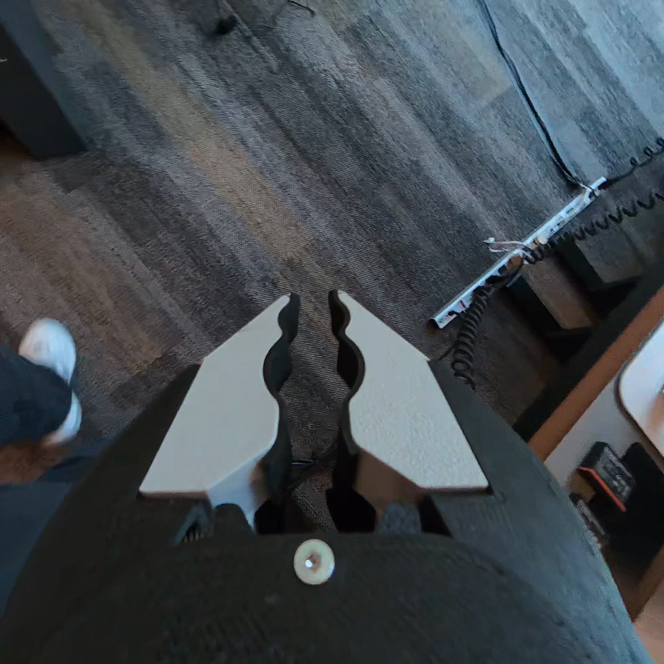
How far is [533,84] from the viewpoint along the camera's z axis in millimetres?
1313

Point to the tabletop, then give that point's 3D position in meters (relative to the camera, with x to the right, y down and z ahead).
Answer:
(571, 460), at (0.238, 0.127, 0.350)

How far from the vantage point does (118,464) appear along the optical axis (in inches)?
2.64

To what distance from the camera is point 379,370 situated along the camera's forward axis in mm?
93

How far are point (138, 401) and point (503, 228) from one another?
129.5 cm

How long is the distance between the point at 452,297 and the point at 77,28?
1.375 metres

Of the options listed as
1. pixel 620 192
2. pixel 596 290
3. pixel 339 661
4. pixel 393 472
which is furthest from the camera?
pixel 620 192

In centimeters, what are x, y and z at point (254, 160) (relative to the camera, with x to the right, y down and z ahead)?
(-23.8, -53.0, 102.2)

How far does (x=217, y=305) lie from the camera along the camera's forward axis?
3.140ft

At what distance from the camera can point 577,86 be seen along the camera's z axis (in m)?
1.366

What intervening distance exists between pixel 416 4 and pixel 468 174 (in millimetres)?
655

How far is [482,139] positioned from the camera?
123.4 cm

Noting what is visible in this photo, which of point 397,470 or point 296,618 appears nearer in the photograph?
point 296,618

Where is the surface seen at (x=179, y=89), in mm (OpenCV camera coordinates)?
(-457, -728, 984)

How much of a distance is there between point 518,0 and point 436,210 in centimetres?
97.3

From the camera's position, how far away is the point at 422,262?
1.132m

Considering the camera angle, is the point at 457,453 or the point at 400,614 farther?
the point at 457,453

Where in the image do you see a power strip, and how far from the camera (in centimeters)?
(514, 254), 115.2 centimeters

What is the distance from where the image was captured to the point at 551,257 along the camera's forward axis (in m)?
1.258
